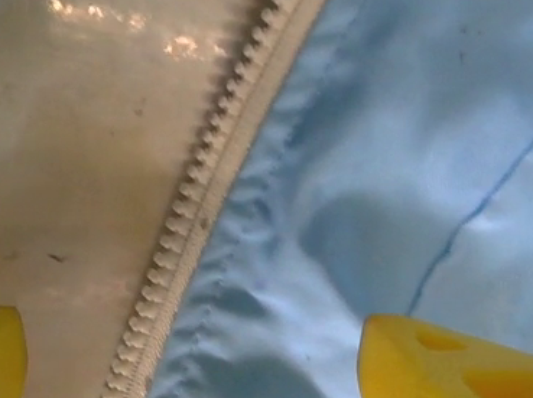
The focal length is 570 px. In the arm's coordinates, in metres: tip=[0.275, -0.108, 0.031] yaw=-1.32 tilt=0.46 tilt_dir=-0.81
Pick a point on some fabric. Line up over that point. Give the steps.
Fabric: at (452, 163)
Going straight down, the gripper lands at: (155, 289)
Gap right in the picture ≈ 0.060 m
Gap up in the picture ≈ 0.023 m
Picture right, in the arm's axes = (cos(yaw), sin(yaw)) = (cos(-1.32), sin(-1.32)) = (0.248, -0.969)
Picture up, in the arm's axes = (-sin(yaw), cos(yaw)) = (0.969, 0.248)
Move = gap right * picture right + gap up * picture up = 0.060 * (0.248, -0.969) + 0.023 * (0.969, 0.248) = (0.037, -0.052) m
Target = tip + move = (0.275, -0.108) + (0.037, -0.052) = (0.312, -0.160) m
Distance to move = sqrt(0.037^2 + (-0.052)^2) = 0.064 m
Lined up already (within 0.02 m)? 0.064 >= 0.02, so no
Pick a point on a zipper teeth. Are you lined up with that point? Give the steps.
Zipper teeth: at (253, 84)
Going straight down, the gripper lands at: (155, 289)
Gap right in the picture ≈ 0.018 m
Gap up in the picture ≈ 0.040 m
Picture right, in the arm's axes = (cos(yaw), sin(yaw)) = (cos(-1.32), sin(-1.32)) = (0.248, -0.969)
Picture up, in the arm's axes = (-sin(yaw), cos(yaw)) = (0.969, 0.248)
Move = gap right * picture right + gap up * picture up = 0.018 * (0.248, -0.969) + 0.040 * (0.969, 0.248) = (0.043, -0.008) m
Target = tip + move = (0.275, -0.108) + (0.043, -0.008) = (0.318, -0.116) m
Distance to move = sqrt(0.043^2 + (-0.008)^2) = 0.044 m
Lined up (within 0.02 m)? 0.044 >= 0.02, so no
